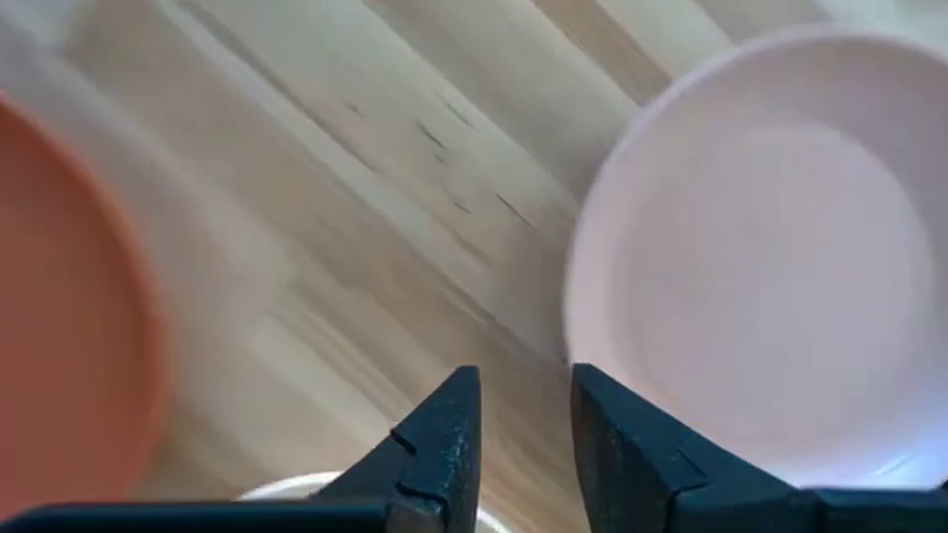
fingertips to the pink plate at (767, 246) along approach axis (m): 0.126
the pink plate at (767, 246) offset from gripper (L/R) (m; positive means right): +0.112
